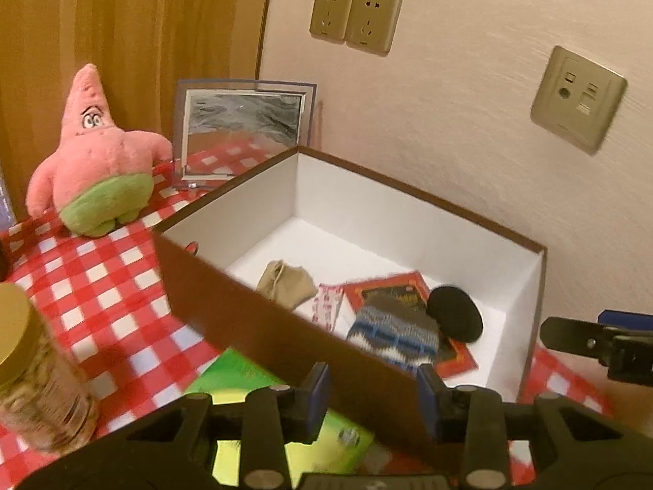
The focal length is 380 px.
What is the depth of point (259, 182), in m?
0.433
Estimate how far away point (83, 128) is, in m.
0.376
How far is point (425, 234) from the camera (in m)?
0.470
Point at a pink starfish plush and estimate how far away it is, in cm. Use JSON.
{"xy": [98, 183], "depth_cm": 38.6}
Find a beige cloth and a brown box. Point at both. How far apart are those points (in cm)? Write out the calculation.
Beige cloth: at (284, 284), depth ≈ 41.8 cm
Brown box: at (313, 210), depth ≈ 53.0 cm
Gap in the image plane ≈ 10.4 cm
Depth gap = 53.0 − 41.8 = 11.2 cm
Total distance = √(gap in the image plane² + depth gap²) = √(10.4² + 11.2²) = 15.3 cm
